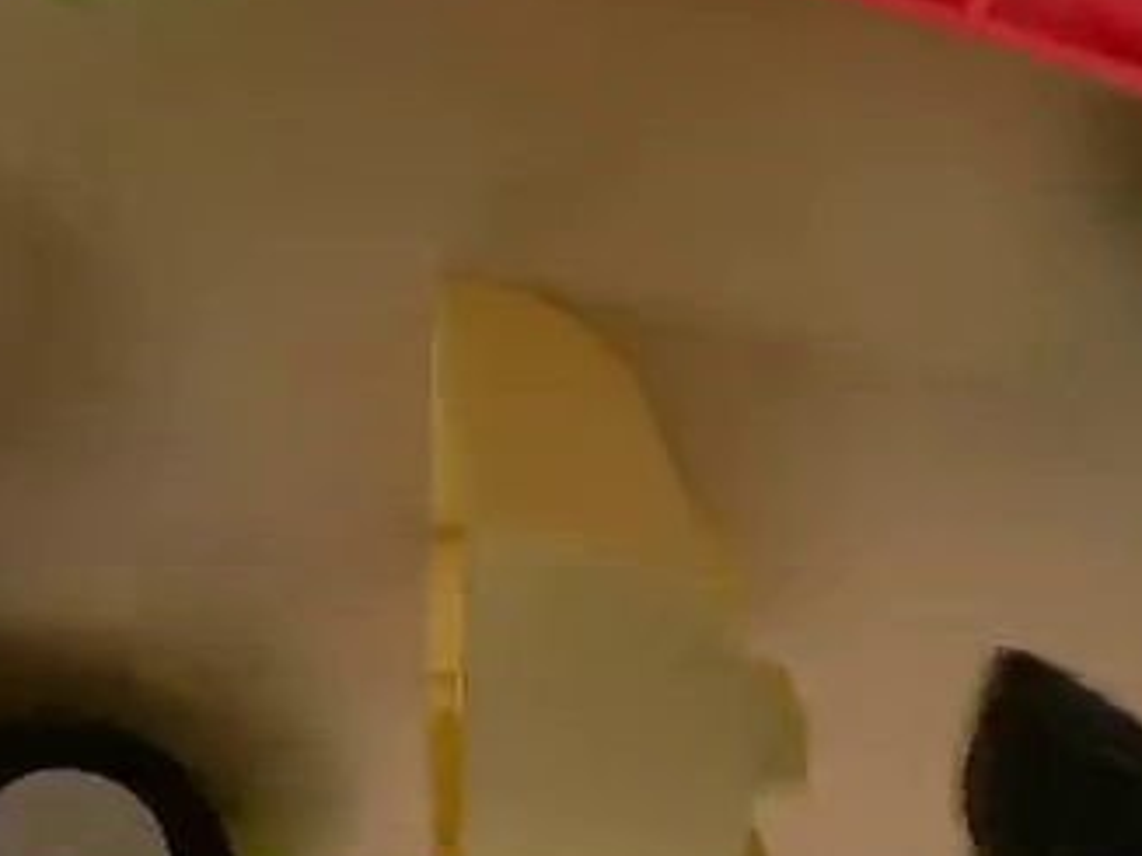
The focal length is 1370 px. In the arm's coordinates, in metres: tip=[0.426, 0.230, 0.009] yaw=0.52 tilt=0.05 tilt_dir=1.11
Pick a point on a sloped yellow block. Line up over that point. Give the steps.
Sloped yellow block: pixel (588, 794)
Going straight down, the gripper lands at: (382, 514)
Gap right in the picture ≈ 0.013 m
Gap up in the picture ≈ -0.002 m
Picture right, in the arm's axes = (cos(yaw), sin(yaw)) = (cos(0.52), sin(0.52)) = (0.868, 0.497)
Picture up, in the arm's axes = (-sin(yaw), cos(yaw)) = (-0.497, 0.868)
Move = gap right · picture right + gap up · picture up = 0.013 · (0.868, 0.497) + (-0.002) · (-0.497, 0.868) = (0.012, 0.005) m
Target = tip + move = (0.426, 0.230) + (0.012, 0.005) = (0.438, 0.235) m
Length of the move = √(0.012² + 0.005²) = 0.013 m
Already lined up (within 0.02 m)? 0.013 < 0.02, so yes
